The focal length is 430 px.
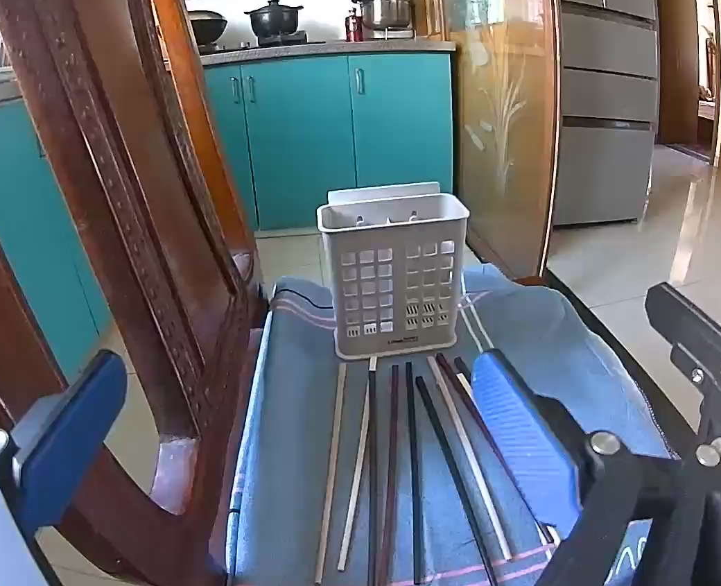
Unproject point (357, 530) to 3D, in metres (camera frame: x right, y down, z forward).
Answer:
(0.004, 0.177, 0.284)

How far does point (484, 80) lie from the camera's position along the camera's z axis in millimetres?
1324

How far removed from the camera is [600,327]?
3.869 ft

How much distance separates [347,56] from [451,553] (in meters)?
1.599

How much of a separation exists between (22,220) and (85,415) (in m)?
0.944

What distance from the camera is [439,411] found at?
1.283 feet

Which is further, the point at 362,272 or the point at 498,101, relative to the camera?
the point at 498,101

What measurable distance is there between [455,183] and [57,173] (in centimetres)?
174.5

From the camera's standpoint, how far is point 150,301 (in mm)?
223

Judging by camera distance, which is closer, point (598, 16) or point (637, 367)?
point (637, 367)

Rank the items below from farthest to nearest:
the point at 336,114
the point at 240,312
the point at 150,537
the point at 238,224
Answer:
the point at 336,114 > the point at 238,224 > the point at 240,312 > the point at 150,537

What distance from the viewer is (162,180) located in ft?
0.904

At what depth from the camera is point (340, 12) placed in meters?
1.747

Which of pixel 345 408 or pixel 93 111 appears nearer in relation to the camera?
pixel 93 111

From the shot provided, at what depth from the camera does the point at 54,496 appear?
0.213 ft

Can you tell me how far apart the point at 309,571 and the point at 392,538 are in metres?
0.064

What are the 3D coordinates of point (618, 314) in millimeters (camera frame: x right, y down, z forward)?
(860, 99, 1235)

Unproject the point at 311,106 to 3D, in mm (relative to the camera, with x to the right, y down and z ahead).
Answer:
(-176, -713, 1520)

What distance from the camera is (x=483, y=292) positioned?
1.719 ft

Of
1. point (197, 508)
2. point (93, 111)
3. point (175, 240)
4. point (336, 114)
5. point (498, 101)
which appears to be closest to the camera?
point (93, 111)

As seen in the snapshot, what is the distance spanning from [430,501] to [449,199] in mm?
296

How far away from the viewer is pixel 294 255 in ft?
5.337

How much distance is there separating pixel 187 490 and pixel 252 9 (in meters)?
2.074
